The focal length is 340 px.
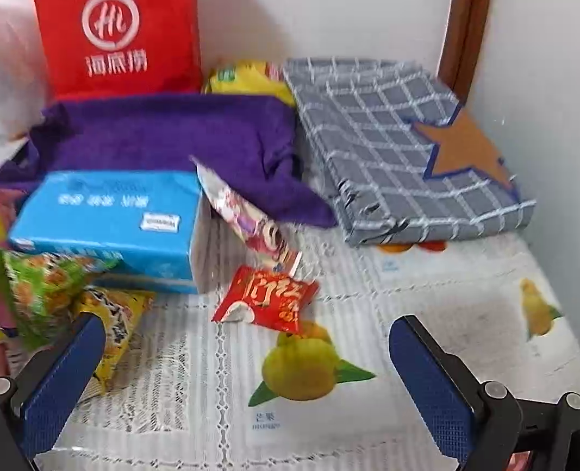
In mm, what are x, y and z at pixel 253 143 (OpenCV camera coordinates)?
(-42, -109, 384)

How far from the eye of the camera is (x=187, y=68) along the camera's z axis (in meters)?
0.396

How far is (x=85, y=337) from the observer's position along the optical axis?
0.085 meters

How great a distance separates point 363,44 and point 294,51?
0.127 metres

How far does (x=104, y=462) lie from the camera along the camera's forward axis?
0.483 ft

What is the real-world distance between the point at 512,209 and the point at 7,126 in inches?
27.47

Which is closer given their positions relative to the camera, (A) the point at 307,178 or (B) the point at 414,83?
(A) the point at 307,178

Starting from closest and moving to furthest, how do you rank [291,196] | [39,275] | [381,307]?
1. [39,275]
2. [381,307]
3. [291,196]

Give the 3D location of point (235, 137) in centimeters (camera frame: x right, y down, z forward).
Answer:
(-6.6, -12.1, 39.8)

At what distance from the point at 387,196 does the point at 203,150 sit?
0.216m

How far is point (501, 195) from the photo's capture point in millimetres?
331

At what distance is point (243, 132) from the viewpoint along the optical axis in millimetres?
406

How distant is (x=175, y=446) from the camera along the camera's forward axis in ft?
0.542

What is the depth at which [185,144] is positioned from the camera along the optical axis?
1.259 feet

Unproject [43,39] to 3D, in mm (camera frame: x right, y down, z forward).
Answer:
(-335, -275, 312)

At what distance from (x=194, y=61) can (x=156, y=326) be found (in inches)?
13.82

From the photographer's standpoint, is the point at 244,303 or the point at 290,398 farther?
the point at 244,303

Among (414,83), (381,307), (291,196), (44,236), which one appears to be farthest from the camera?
(414,83)

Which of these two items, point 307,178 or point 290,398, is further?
point 307,178

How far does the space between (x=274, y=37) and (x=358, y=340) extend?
482 millimetres

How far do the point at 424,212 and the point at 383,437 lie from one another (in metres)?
0.201

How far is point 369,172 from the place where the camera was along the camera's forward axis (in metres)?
0.321

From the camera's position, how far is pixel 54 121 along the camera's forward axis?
354 millimetres
